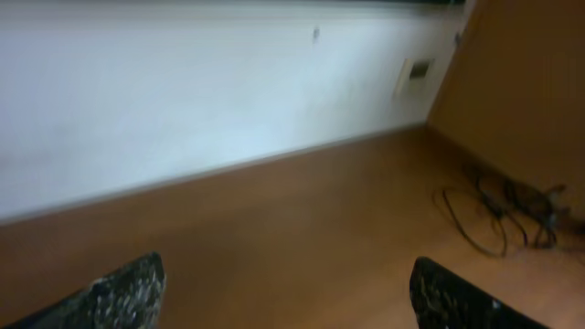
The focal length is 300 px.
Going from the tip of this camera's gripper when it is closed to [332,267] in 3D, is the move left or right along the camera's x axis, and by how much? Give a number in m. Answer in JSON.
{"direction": "right", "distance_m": 0.079}

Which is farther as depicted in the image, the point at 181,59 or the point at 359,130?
the point at 359,130

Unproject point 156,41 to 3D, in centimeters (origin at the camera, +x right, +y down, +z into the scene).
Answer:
(-24.3, -22.1, 52.7)

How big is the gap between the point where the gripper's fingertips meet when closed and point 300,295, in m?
0.48

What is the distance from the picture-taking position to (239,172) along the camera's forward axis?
777 millimetres

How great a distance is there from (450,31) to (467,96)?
222 millimetres

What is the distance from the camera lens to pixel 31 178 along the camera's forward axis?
1.826 feet

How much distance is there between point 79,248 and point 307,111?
0.59 metres

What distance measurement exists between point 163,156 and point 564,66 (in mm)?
1021

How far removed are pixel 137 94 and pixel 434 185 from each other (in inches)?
30.59

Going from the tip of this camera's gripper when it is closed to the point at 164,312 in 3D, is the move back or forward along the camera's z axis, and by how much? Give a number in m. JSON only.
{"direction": "forward", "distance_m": 0.383}

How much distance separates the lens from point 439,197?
2.620 feet

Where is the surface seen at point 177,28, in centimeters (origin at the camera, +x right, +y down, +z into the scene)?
(-20.8, -24.6, 53.2)

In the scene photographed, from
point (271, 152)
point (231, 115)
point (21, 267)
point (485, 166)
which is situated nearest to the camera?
point (21, 267)

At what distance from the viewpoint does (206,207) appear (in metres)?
0.67

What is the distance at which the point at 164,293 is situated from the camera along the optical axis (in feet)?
1.65

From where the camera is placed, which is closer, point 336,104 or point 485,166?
point 336,104

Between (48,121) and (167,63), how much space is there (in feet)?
0.74

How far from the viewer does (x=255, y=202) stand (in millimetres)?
698

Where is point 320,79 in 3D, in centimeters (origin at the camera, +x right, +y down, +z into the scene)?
(7.0, -22.2, 76.6)

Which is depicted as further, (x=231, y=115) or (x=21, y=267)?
(x=231, y=115)

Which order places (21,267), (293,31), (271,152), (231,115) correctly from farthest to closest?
(271,152), (231,115), (293,31), (21,267)

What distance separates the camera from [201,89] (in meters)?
0.62

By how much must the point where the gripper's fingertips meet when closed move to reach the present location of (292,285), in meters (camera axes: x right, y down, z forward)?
(0.001, 0.188, 0.449)

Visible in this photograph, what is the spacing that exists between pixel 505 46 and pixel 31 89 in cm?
113.3

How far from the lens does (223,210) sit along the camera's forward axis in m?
0.67

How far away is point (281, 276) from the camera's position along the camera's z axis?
21.92 inches
